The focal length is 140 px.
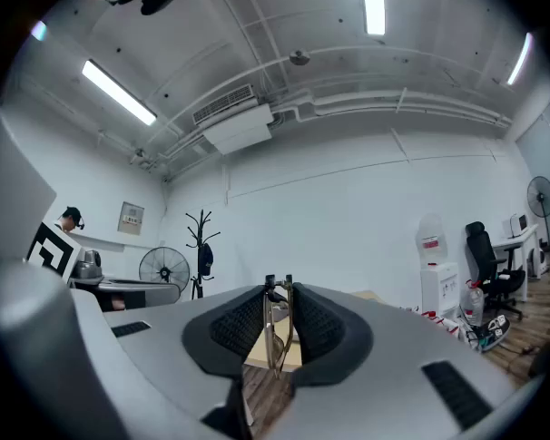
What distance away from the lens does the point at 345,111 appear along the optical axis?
146.1 cm

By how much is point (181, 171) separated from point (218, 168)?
1141 mm

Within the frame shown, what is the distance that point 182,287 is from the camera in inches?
76.32

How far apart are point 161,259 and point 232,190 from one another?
175.8 cm

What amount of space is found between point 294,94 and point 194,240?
9.292 feet

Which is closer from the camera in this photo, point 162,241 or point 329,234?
point 329,234

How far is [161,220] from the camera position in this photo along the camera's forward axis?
272.3 cm

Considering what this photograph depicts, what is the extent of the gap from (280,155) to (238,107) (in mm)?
972

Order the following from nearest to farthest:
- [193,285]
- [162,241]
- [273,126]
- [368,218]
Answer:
1. [193,285]
2. [368,218]
3. [273,126]
4. [162,241]

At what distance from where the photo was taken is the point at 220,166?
8.262ft

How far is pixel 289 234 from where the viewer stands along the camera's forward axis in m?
1.75

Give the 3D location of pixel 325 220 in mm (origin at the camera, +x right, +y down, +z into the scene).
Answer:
(623, 2, 1647)

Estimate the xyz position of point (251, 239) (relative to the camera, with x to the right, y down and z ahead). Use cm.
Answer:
(-32.3, 28.0, 190.7)

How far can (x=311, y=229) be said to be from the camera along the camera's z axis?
1.68 m

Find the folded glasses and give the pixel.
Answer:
(274, 337)

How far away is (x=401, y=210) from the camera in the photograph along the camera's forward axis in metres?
1.35

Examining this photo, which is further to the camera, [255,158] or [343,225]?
[255,158]

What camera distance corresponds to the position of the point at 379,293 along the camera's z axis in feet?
4.07
